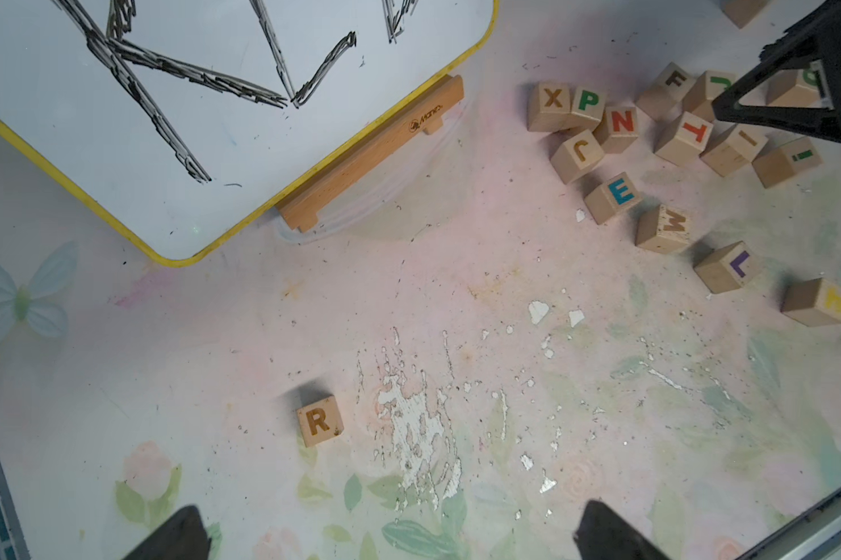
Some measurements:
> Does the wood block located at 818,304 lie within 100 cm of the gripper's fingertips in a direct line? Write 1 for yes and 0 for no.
1
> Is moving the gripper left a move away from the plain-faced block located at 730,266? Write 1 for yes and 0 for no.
1
